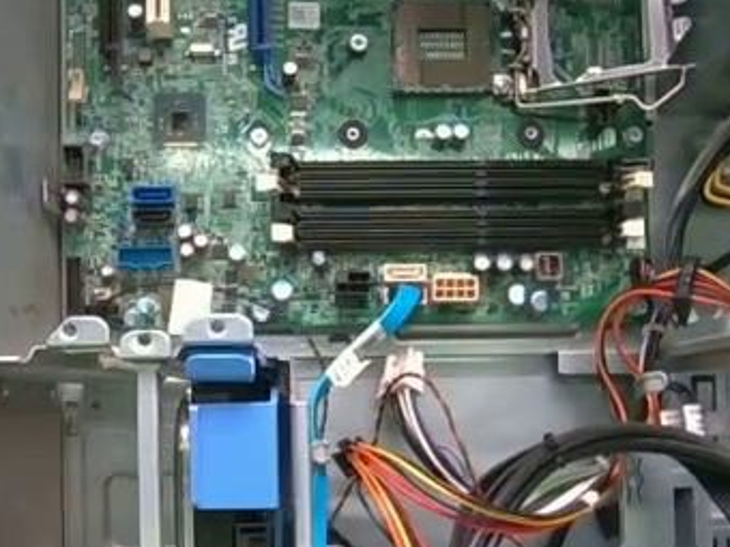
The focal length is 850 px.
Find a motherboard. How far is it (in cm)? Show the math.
Position in the image: (357, 78)
Edge pixels: (63, 96), (653, 96)
Apparent span = 653 − 63 = 590 px
Actual span ≈ 24.1 cm
Depth = focal length × actual span ÷ apparent span = 850 × 24.1 ÷ 590 = 34.7 cm
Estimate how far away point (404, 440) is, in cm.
33.9
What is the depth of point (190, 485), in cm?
21.0
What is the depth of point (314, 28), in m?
0.353
